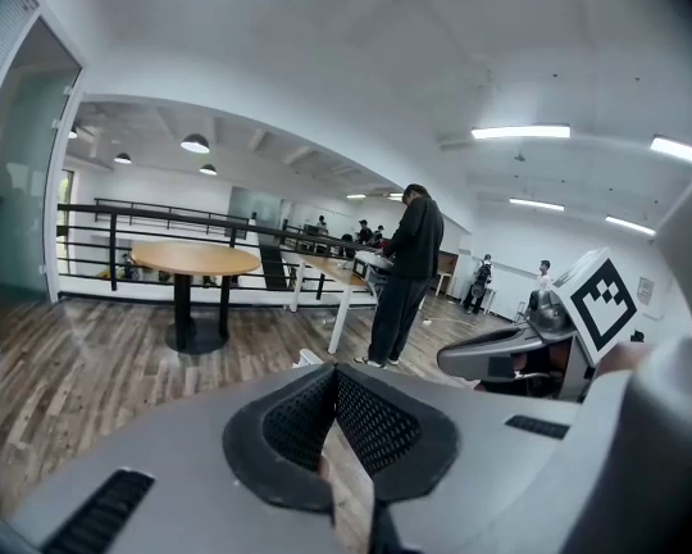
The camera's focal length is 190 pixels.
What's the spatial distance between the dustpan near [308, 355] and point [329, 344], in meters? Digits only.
1.404
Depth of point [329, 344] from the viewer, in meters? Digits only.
1.792
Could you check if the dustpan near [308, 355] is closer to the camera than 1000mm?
Yes
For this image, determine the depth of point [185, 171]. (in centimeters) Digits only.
465.5
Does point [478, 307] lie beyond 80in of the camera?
Yes
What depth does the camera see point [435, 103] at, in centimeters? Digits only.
223.2
